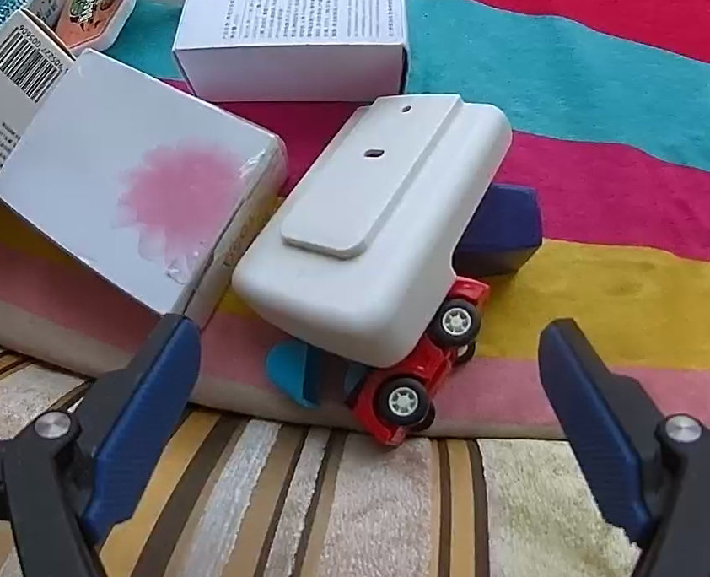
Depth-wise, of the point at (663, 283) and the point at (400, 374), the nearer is the point at (400, 374).
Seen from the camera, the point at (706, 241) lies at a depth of 17.7 cm.
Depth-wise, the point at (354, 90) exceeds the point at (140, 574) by 7.3 cm.
